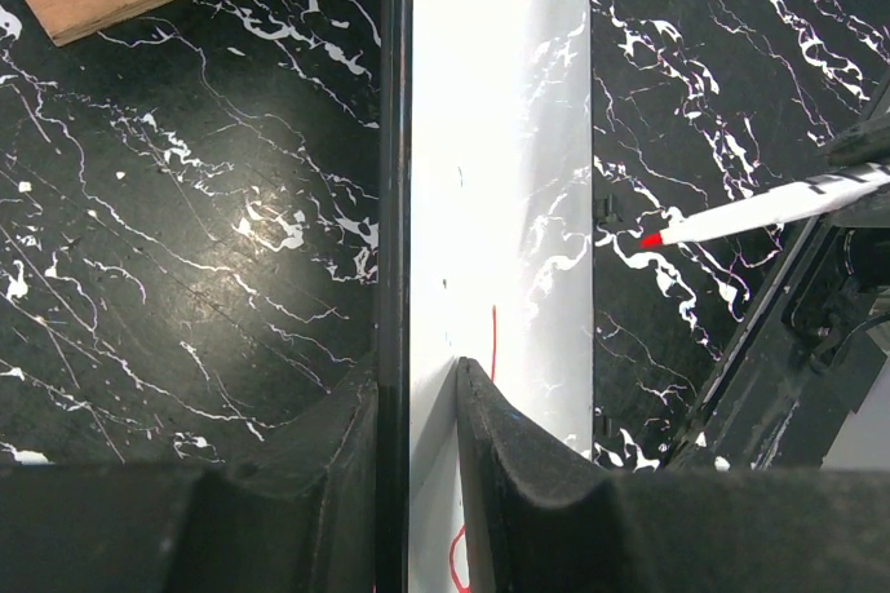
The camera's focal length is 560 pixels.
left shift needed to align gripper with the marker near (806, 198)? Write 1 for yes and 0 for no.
0

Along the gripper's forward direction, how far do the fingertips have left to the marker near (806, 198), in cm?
3 centimeters.

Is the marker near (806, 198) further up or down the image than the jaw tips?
Up.

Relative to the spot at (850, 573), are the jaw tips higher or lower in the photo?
Higher.

